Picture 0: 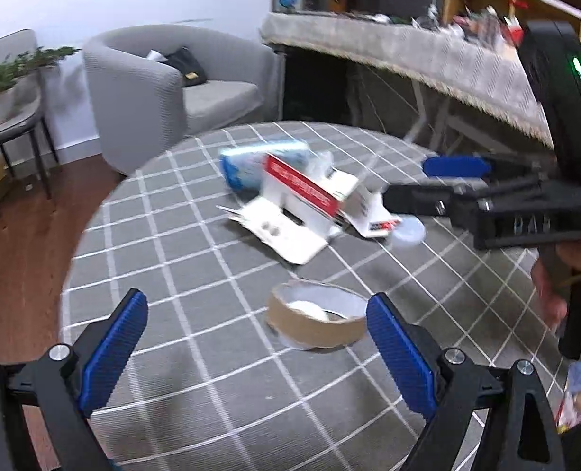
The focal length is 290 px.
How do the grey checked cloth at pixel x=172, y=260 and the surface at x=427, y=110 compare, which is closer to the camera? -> That's the grey checked cloth at pixel x=172, y=260.
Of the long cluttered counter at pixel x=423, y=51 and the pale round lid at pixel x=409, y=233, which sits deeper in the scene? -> The long cluttered counter, by depth.
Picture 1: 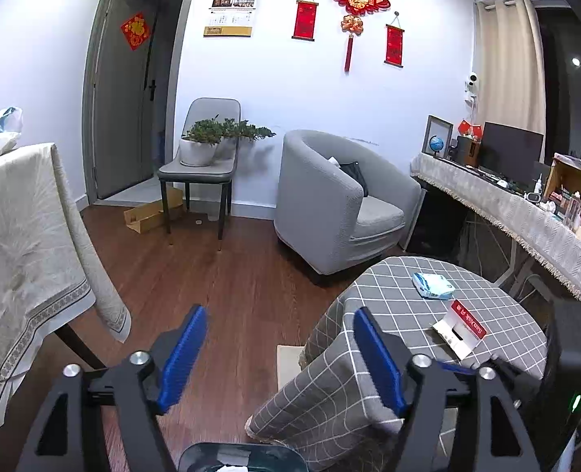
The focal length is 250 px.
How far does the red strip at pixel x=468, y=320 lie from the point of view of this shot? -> I'd estimate 27.9 cm.
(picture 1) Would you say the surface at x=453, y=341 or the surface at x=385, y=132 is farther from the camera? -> The surface at x=385, y=132 is more distant.
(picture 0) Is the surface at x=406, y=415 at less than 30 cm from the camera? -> yes
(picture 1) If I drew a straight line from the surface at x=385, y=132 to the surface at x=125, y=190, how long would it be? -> roughly 229.2 cm
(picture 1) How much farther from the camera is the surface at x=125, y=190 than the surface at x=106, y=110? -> 46.4 cm, approximately.
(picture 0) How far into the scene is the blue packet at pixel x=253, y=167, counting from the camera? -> Somewhere near 23.9 cm.
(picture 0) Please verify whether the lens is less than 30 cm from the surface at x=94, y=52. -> no
